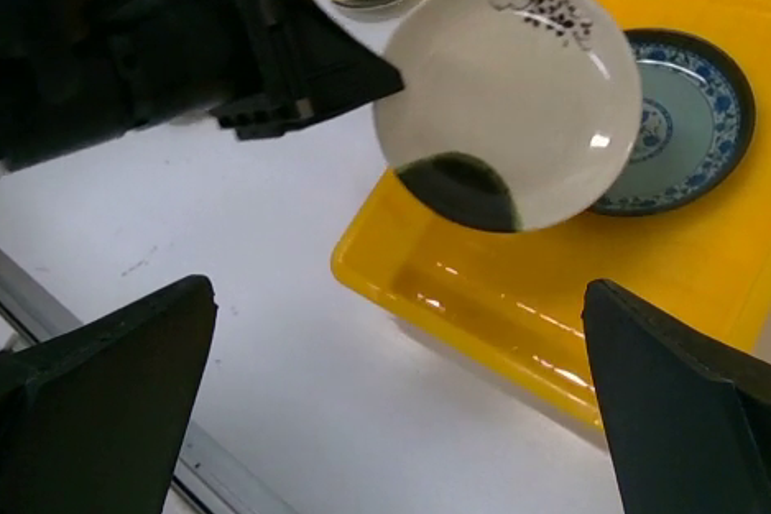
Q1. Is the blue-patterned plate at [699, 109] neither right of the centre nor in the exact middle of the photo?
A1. No

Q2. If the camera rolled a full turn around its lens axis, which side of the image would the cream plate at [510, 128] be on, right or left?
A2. Right

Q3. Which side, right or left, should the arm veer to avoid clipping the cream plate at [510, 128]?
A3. Left

